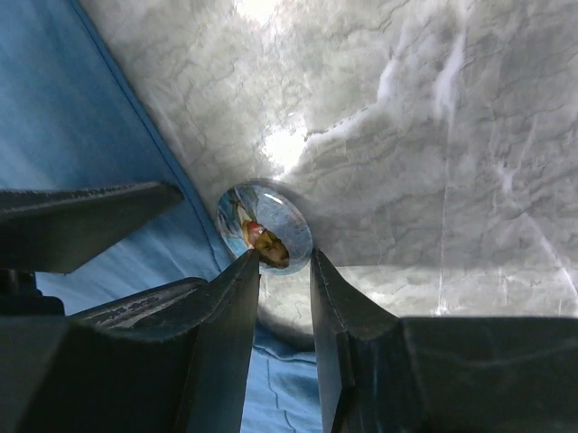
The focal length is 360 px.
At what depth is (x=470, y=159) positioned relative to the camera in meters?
0.103

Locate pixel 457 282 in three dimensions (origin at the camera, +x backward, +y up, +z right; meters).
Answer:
(-0.134, -0.026, 0.061)

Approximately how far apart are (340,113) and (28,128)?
0.142 m

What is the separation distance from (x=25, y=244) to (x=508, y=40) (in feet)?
0.563

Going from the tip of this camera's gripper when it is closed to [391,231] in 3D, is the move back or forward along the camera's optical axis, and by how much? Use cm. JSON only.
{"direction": "back", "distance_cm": 2.0}

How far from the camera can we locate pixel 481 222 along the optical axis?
0.115 m

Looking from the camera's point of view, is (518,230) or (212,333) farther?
(518,230)

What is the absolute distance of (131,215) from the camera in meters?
0.147

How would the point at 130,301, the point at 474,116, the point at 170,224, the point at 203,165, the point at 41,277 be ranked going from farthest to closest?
the point at 41,277, the point at 170,224, the point at 203,165, the point at 130,301, the point at 474,116

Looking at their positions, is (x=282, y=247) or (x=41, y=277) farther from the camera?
(x=41, y=277)

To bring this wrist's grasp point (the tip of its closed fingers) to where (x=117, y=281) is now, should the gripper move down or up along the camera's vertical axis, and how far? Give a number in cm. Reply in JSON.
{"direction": "down", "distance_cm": 2.4}

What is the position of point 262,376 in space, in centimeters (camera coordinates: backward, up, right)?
(-23.3, -10.7, -2.2)

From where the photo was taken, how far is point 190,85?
0.118 m

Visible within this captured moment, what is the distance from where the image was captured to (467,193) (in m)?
0.110

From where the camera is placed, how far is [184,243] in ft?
0.553

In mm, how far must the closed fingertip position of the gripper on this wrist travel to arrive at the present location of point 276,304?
43

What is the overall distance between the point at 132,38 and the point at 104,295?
0.187 metres

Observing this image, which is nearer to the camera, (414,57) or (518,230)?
(414,57)

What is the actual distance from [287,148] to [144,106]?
0.056 metres

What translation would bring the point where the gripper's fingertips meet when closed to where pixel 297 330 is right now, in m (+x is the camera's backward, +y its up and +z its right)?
(-0.042, -0.044, 0.006)

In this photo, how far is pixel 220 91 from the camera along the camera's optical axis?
116mm

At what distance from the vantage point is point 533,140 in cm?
9.4

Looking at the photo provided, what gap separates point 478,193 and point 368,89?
1.83 inches

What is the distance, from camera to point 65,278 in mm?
247

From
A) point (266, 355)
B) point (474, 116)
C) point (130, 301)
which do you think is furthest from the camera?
point (266, 355)

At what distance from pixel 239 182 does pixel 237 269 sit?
0.037 meters

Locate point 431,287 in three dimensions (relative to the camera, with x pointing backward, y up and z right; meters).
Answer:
(-0.140, -0.029, 0.053)
